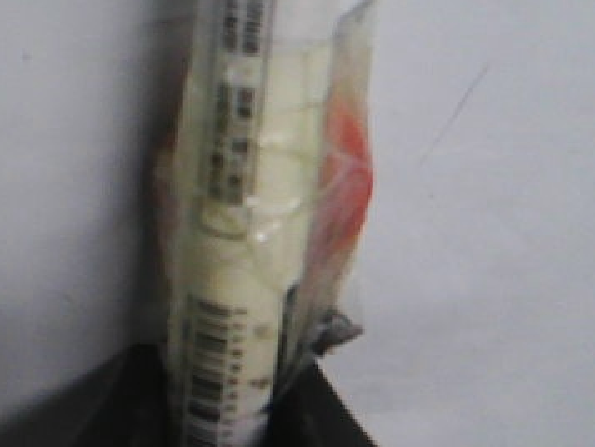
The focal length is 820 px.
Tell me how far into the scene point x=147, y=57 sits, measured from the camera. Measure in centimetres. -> 10.1 cm.
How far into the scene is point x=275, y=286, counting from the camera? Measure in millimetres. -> About 95 mm.
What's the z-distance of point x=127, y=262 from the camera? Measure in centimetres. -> 11.4 cm, roughly.
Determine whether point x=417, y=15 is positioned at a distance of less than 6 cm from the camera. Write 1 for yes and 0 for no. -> 0
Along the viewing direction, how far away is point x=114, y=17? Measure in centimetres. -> That's 9.8 cm.
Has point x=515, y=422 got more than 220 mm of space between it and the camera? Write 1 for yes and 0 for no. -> 0
